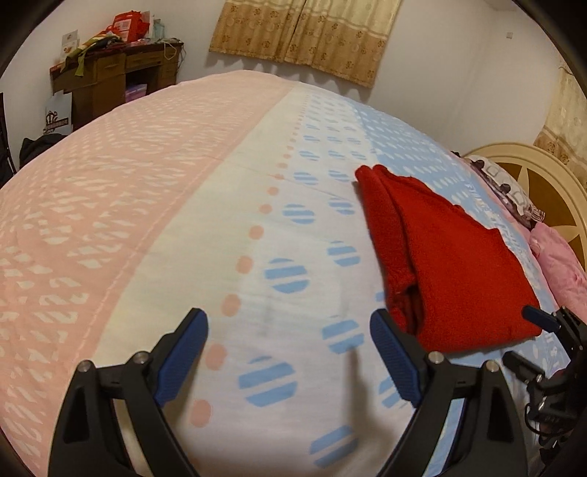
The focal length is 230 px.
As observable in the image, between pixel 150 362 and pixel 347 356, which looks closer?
pixel 150 362

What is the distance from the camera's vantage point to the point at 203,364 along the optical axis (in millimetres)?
99

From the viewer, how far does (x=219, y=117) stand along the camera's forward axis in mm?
317

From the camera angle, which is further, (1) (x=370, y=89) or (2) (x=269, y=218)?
(1) (x=370, y=89)

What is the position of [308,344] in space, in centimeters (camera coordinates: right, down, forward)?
(1.2, 5.6, 12.5)

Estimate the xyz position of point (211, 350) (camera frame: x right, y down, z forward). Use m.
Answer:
(-0.040, 0.053, 0.106)

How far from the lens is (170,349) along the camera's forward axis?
73mm

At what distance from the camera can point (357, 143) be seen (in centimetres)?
40.7

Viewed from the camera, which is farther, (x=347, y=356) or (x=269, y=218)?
(x=269, y=218)

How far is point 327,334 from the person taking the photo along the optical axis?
0.133 m

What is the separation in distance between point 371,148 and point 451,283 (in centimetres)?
34.6

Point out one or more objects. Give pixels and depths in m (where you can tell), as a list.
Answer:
- red garment [447, 271]: 0.173 m
- pink pillow [561, 264]
- cluttered wooden desk [117, 80]
- rounded headboard [542, 176]

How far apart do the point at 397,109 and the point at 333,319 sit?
2.341 m

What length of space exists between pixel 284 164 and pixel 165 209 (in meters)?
0.159

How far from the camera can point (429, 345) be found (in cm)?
13.0

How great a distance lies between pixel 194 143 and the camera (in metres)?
0.240

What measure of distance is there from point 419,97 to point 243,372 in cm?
248.3

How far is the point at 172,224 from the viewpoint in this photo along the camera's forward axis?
15.2 centimetres
